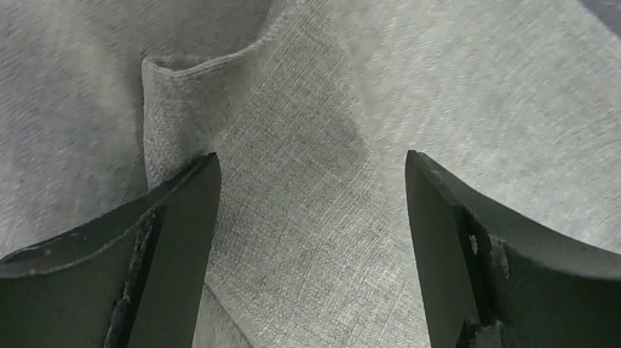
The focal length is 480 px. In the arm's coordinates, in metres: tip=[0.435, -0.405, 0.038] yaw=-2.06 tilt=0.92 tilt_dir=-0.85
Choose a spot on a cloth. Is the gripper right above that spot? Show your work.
Cloth: at (120, 29)
Spot straight below the gripper: (287, 157)
Gap right in the image ≈ -0.054 m
Gap up in the image ≈ 0.042 m
Image right, in the arm's axes = (cos(yaw), sin(yaw)) = (cos(-2.06), sin(-2.06)) = (-0.470, -0.883)
Image up, in the arm's axes = (-sin(yaw), cos(yaw)) = (0.883, -0.470)
Move = gap right · image right + gap up · image up = -0.054 · (-0.470, -0.883) + 0.042 · (0.883, -0.470) = (0.062, 0.028) m
New position = tip + move = (0.435, -0.405) + (0.062, 0.028) = (0.497, -0.377) m
Distance to move = √(0.062² + 0.028²) = 0.068 m
Lined up (within 0.02 m)? 0.068 ≥ 0.02, so no
